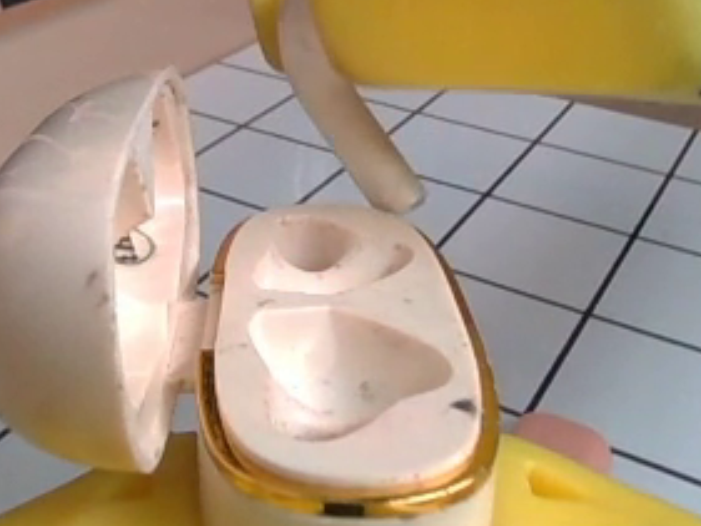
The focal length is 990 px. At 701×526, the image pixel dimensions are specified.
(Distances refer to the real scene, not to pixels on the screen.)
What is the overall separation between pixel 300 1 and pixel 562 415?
41.3 centimetres

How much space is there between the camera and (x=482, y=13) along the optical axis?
92 mm

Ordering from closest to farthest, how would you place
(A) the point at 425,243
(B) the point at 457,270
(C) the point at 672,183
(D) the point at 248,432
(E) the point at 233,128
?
(D) the point at 248,432 → (A) the point at 425,243 → (B) the point at 457,270 → (C) the point at 672,183 → (E) the point at 233,128

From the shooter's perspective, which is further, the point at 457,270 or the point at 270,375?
the point at 457,270

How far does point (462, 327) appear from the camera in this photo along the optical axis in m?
0.081

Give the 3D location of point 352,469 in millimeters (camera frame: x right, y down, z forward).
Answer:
(0, 13, 65)

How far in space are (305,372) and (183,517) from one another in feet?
0.046

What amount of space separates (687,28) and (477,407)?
0.135ft

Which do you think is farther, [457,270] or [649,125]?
[649,125]

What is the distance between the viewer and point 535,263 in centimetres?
60.5

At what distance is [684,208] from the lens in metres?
0.672

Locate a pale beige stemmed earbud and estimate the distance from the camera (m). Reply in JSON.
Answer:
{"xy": [357, 130], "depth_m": 0.105}

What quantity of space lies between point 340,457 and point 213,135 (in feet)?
2.255

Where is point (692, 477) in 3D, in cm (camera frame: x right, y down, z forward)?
(15.1, 9.4, 45.8)

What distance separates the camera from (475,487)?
68 millimetres

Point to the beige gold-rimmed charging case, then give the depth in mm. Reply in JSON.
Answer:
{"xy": [328, 397], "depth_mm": 78}

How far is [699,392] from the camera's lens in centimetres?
50.9

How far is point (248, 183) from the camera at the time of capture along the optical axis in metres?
0.677

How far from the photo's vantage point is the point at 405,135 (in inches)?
29.58
